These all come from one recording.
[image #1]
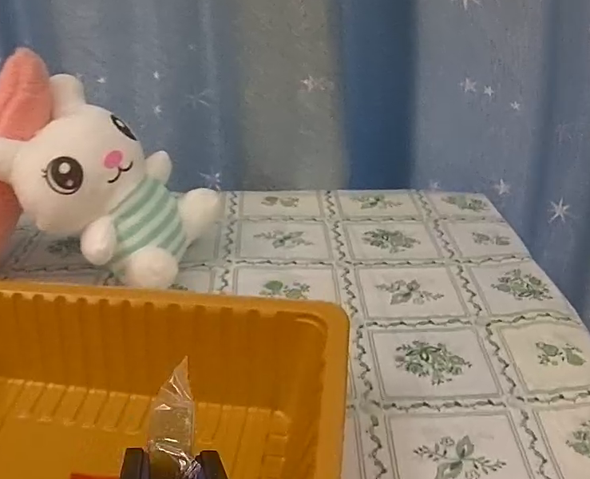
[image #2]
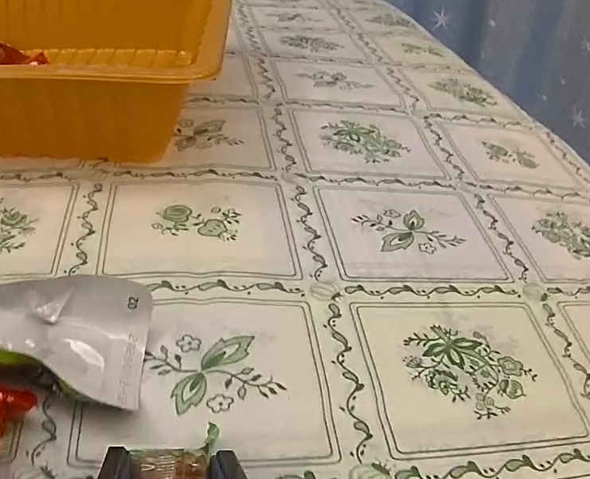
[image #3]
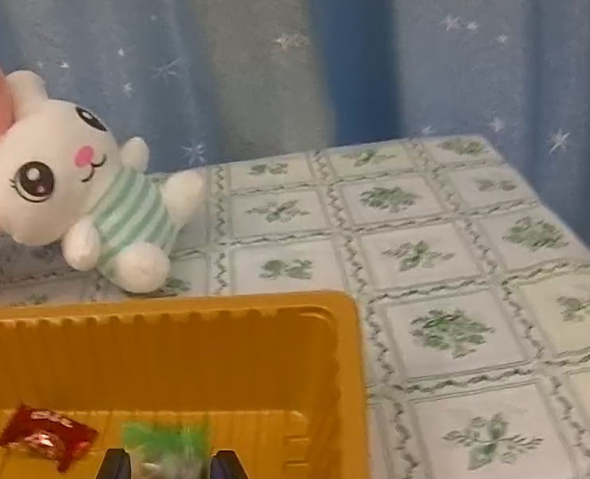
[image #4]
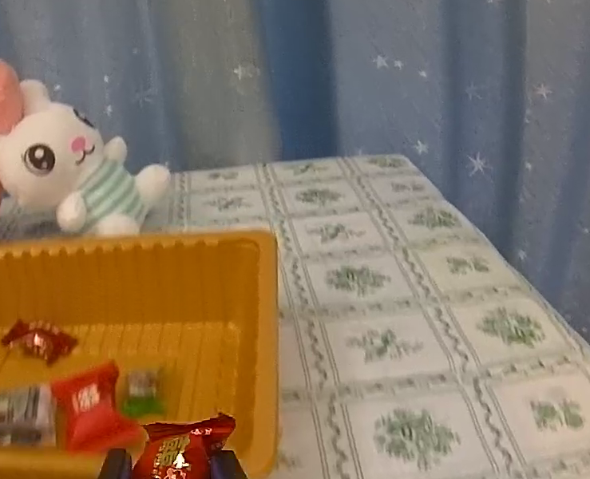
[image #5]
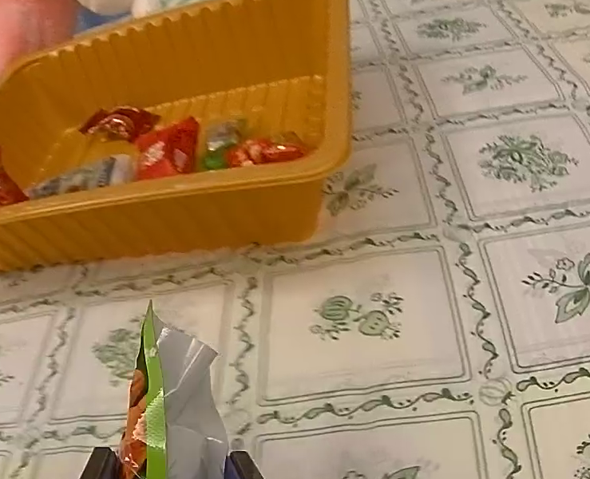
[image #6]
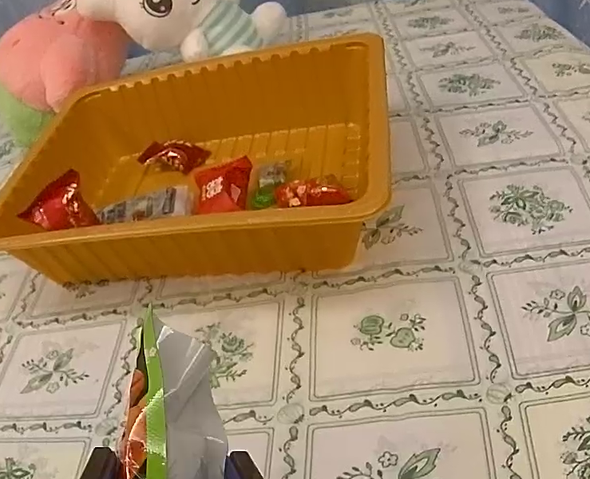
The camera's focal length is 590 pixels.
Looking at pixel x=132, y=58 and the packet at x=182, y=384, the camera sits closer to the packet at x=182, y=384.
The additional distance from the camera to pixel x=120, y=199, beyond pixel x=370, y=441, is 202 mm.
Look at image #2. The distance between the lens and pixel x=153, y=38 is 419 mm.
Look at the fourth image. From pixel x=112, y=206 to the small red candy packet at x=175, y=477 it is 440 mm.
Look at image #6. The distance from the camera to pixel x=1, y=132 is 687 mm.
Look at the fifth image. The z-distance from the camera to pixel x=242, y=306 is 269 mm.
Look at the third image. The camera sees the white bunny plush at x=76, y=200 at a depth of 394 mm.
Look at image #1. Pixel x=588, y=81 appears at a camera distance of 631 mm.
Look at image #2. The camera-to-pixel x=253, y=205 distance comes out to 282 mm.
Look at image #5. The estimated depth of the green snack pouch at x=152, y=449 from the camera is 119 mm.
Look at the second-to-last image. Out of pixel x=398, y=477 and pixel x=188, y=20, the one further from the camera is pixel x=188, y=20.
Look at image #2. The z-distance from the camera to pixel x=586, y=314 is 250 mm.
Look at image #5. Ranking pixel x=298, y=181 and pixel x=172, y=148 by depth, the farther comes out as pixel x=172, y=148.
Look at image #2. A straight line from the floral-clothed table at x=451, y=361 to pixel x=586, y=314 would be 84 mm long.
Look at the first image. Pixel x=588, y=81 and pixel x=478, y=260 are 303 mm apart.
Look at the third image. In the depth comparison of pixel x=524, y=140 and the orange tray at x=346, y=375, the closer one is the orange tray at x=346, y=375.
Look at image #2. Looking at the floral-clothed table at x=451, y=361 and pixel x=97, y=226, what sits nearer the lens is the floral-clothed table at x=451, y=361.
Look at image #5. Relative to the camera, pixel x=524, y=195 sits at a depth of 279 mm.
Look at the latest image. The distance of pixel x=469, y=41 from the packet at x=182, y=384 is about 528 mm.
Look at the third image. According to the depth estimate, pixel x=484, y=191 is 510 mm from the camera.
